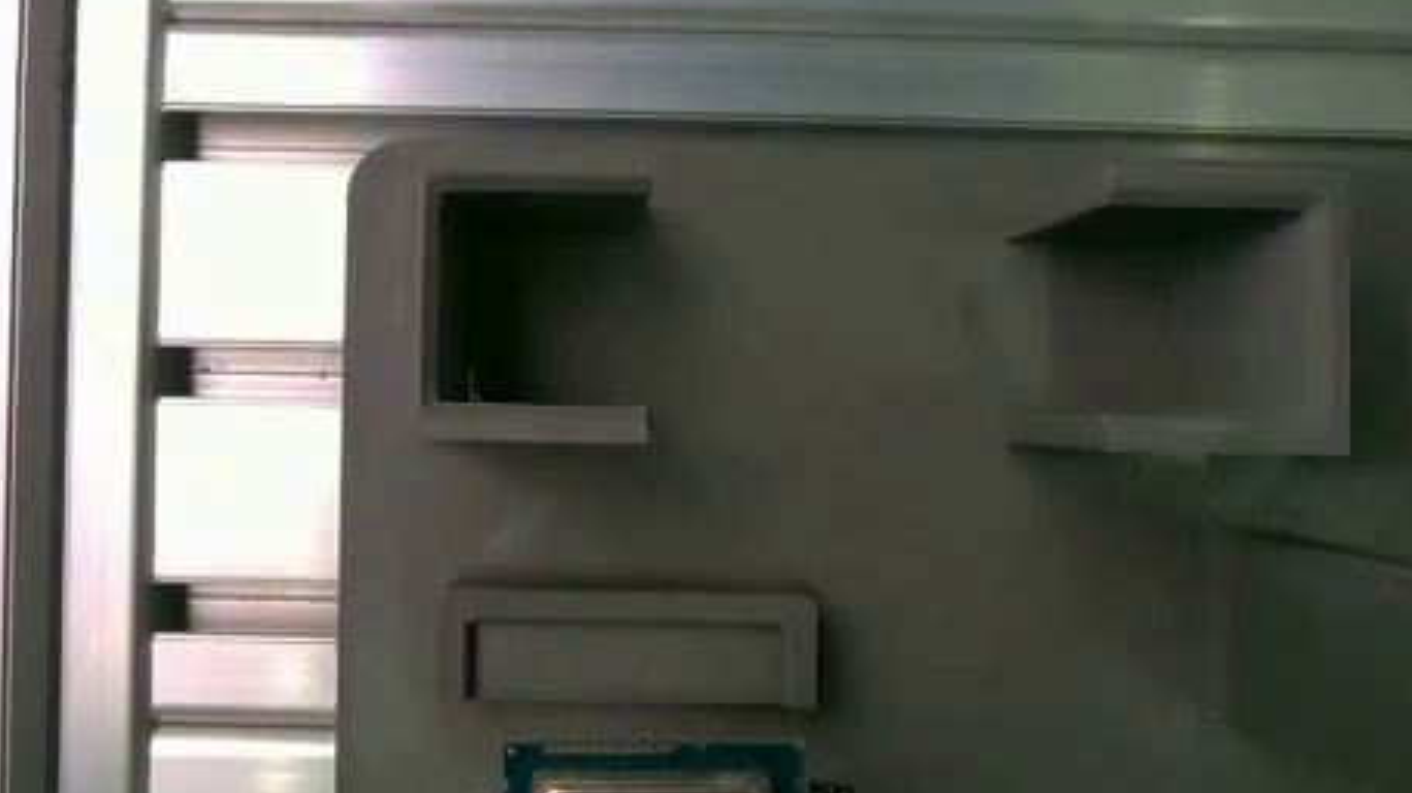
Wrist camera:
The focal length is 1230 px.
Prompt: How wide is the grey holder block seen at (1184, 286), for grasping purposes, in cm? Round it.
Response: 5

Prompt: How far back from the lens is the grey holder block seen at (1184, 286), in cm? Round it.
Response: 19

